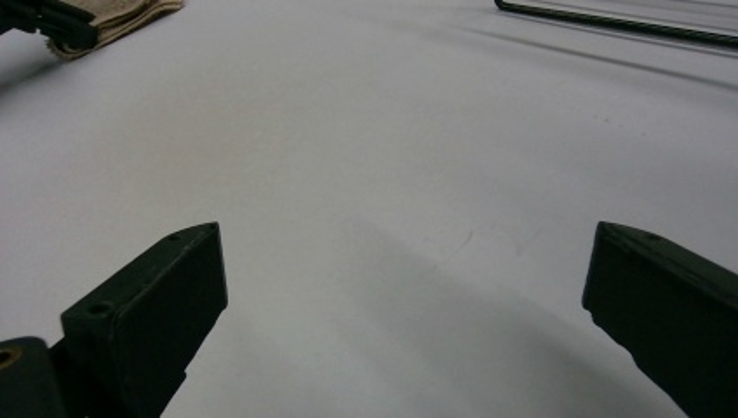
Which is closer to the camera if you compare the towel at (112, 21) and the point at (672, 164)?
point at (672, 164)

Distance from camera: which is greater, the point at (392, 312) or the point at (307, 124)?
point at (307, 124)

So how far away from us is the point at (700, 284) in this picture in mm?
64

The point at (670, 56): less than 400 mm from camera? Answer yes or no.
yes

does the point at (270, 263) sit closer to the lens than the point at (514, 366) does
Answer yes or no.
no

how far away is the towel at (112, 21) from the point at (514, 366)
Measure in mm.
444

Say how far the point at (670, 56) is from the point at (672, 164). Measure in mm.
66

